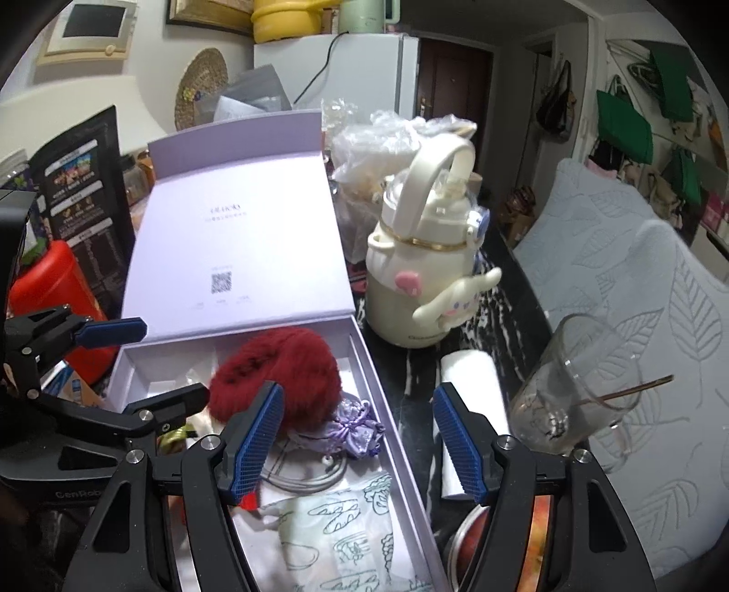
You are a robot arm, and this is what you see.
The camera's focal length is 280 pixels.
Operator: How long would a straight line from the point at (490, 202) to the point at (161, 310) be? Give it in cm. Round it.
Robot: Looks like 327 cm.
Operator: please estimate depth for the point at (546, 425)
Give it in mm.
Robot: It's roughly 152 mm from the lens.
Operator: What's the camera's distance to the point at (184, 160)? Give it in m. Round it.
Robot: Maybe 0.26 m.
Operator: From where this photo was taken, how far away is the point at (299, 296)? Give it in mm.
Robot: Looks like 227 mm.
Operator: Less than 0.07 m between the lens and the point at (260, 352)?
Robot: no
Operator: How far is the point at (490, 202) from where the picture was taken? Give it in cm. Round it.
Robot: 275 cm from the camera.
